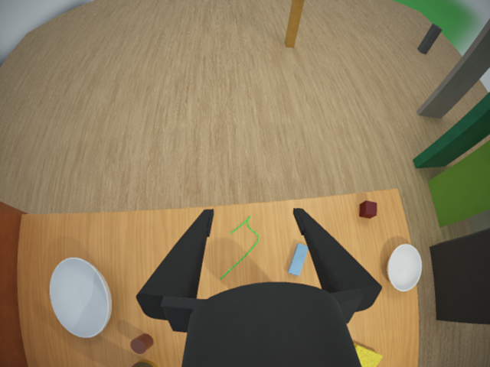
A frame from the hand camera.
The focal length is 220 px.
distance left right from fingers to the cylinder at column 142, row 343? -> 20.9 cm left.
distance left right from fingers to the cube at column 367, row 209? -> 28.0 cm right.
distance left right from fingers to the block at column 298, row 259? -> 10.6 cm right.
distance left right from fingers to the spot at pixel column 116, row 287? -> 29.2 cm left.
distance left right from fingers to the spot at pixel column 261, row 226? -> 3.3 cm right.
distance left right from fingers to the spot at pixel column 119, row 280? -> 28.6 cm left.
